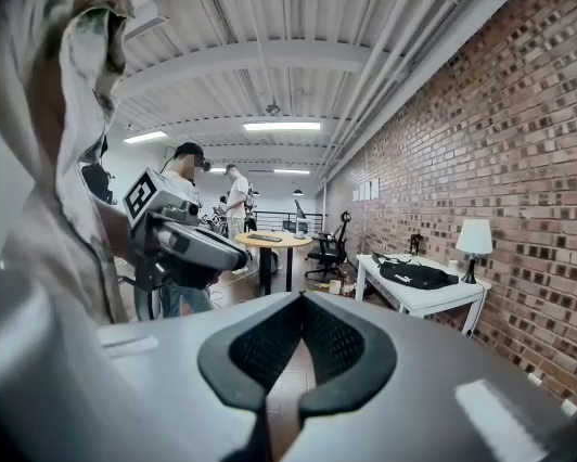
Input: What depth does the camera see point [254, 243] at? Tell me briefly.
Output: It's 1.81 m away.
Input: checking depth order, point [373, 208] or point [228, 276] nearer the camera? Tell me briefly.
Output: I'd say point [373, 208].
Input: What is the Euclidean distance between point [254, 243] and point [228, 276]? Tell me briefly.
Output: Best guess: 1.19 m.
Input: Who's farther from the camera here, point [164, 111] or point [154, 222]? Tell me briefly.
Output: Point [164, 111] lies farther out.
Input: At what distance from the camera does point [400, 219] appear? Tell me briefly.
Output: Approximately 1.54 m.
Input: What's the z-distance of point [174, 114] from the camera? Tell me briefly.
Output: Depth: 2.65 m.
Input: So how far is point [400, 219] from point [373, 208]? Tell me briefly.
Output: Best guess: 0.74 m.
